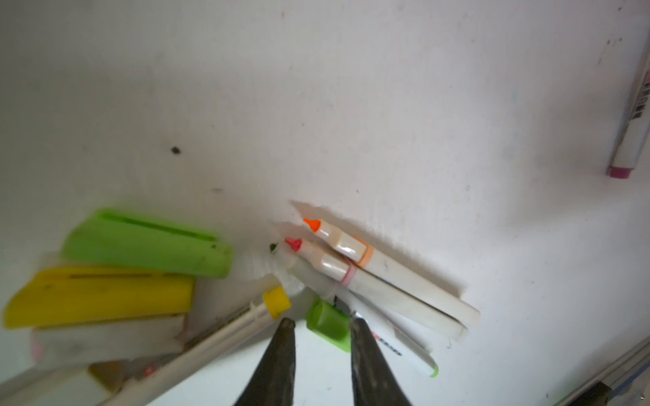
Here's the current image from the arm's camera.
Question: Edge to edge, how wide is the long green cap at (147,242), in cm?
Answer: 1.5 cm

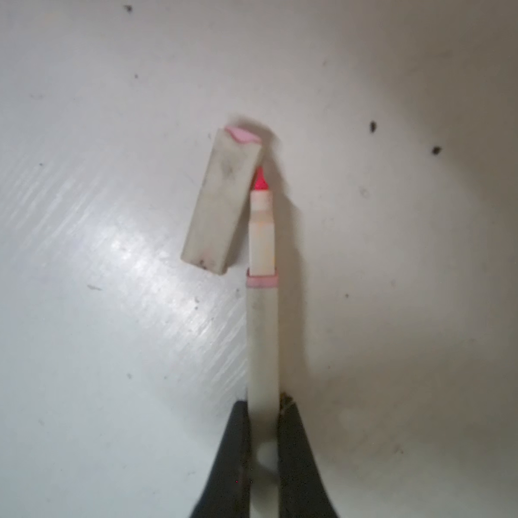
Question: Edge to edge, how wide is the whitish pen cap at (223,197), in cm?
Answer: 1.4 cm

